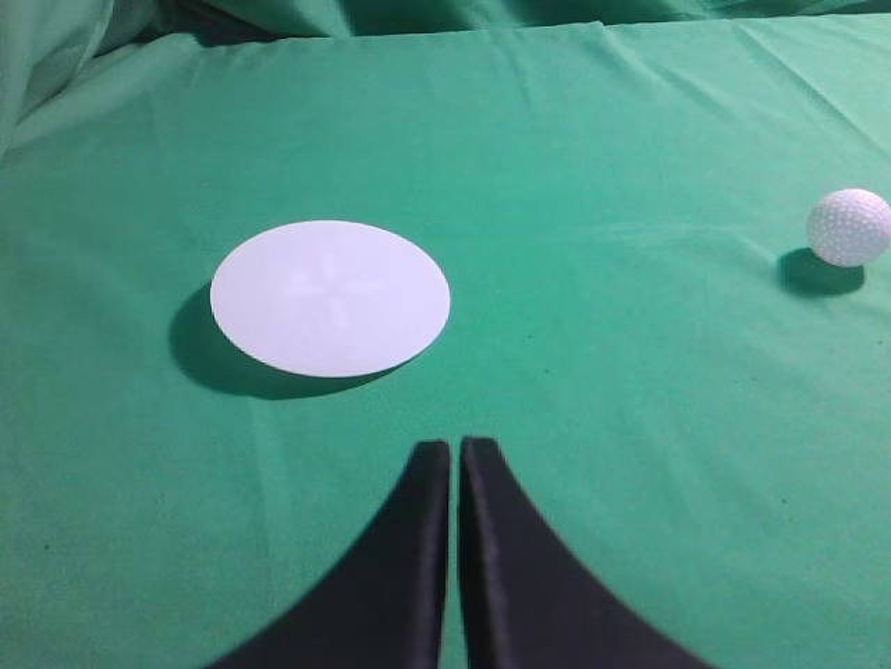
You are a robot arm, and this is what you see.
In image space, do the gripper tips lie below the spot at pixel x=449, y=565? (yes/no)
No.
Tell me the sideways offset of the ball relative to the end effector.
About 19.8 cm right.
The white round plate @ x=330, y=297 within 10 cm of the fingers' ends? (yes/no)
no
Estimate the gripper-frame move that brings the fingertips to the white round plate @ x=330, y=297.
You'd move 6.2 cm left, 4.5 cm down and 22.4 cm forward.
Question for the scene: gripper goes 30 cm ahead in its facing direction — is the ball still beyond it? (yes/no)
no
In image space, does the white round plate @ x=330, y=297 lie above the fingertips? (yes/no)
Yes.
